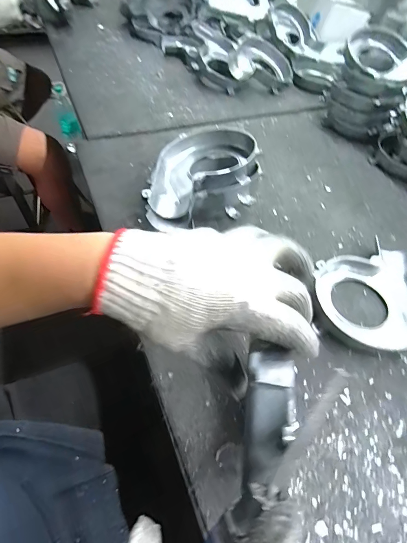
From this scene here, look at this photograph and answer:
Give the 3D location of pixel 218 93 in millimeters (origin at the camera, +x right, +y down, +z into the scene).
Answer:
(37, -426, 765)

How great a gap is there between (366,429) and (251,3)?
103.3 centimetres

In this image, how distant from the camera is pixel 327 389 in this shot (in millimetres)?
366

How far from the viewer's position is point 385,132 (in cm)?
68.5

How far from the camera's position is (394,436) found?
0.343 meters

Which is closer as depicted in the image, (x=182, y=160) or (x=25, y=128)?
(x=182, y=160)

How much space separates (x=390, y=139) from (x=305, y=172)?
22.5 cm

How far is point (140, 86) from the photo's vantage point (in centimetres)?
76.3

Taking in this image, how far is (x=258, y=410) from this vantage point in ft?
0.719

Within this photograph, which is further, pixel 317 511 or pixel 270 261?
pixel 317 511

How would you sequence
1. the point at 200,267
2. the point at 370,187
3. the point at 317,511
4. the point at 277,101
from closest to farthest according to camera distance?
1. the point at 200,267
2. the point at 317,511
3. the point at 370,187
4. the point at 277,101

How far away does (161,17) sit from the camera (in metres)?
0.961

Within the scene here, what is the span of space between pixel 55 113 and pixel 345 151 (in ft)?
4.575

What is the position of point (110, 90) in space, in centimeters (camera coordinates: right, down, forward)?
(-21.5, -41.7, 73.6)

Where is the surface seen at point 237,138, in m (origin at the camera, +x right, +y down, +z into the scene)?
(0.056, -0.217, 0.521)

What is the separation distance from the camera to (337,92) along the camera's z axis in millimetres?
681

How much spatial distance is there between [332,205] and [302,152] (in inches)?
6.33

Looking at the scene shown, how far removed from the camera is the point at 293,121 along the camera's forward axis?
28.72 inches

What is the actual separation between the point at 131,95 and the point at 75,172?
743 mm

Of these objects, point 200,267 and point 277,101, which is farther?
point 277,101

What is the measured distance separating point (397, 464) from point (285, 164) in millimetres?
509

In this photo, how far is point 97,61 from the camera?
808 millimetres

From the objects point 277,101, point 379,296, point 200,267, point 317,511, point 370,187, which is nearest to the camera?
point 200,267
